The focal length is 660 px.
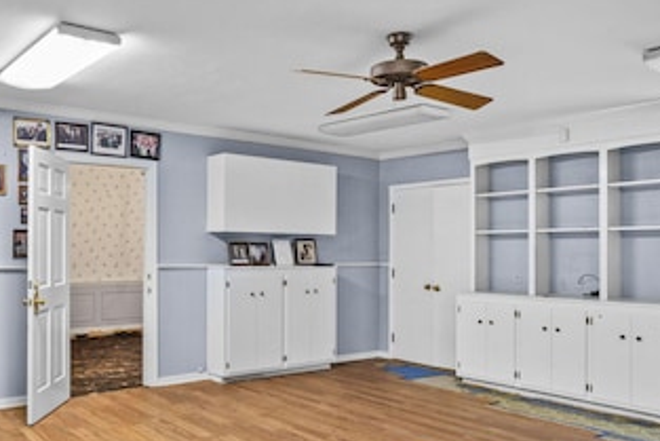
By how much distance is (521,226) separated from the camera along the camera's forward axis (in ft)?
21.4

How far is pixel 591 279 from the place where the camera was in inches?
235

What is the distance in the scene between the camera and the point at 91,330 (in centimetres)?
872

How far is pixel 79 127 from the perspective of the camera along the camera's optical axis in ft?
17.8

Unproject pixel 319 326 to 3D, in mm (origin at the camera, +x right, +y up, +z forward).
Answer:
(-127, -1095, 6771)

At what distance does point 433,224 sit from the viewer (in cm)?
735

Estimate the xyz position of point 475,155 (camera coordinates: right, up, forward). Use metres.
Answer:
(1.34, 0.60, 6.47)

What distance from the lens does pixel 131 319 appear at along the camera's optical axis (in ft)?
30.2

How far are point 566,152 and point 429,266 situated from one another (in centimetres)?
198

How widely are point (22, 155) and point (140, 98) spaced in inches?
42.0

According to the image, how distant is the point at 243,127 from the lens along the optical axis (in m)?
6.34

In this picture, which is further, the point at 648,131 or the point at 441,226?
the point at 441,226

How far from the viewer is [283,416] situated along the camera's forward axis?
4841mm

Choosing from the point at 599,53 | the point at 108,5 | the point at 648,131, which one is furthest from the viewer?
the point at 648,131

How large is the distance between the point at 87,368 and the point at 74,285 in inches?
95.5

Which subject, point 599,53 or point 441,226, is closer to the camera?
point 599,53

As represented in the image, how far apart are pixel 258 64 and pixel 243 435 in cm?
241

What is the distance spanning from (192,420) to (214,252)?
2.07 metres

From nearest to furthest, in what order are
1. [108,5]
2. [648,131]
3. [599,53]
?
[108,5] < [599,53] < [648,131]

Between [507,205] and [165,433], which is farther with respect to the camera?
[507,205]

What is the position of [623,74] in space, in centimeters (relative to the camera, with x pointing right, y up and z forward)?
(187, 92, 456)

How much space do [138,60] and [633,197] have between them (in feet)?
13.5

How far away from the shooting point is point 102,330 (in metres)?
8.83
